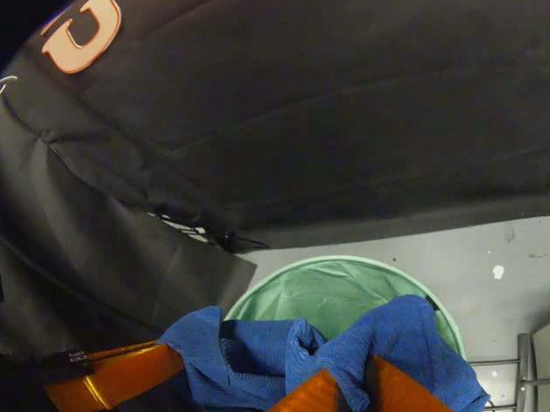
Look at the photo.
extra depth of the grey floor at pixel (533, 261) over the hamper at pixel (332, 287)	9.1 cm
distance between the hamper at pixel (332, 287) and the grey floor at pixel (533, 261)	70.9 cm
point (543, 82) depth	38.4 cm
point (308, 280) or point (456, 210) farther away	point (456, 210)
line length point (308, 280) to point (485, 219)	74.2 cm
